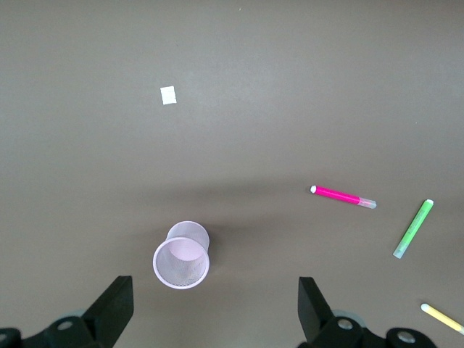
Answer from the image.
In the camera view, which side of the small white scrap at 168,93, left or right, faces away from the gripper?
left
To grab the small white scrap at 168,93 from the side while staying clear of the pink marker at 316,190, approach from its left or right side, camera's view?
left
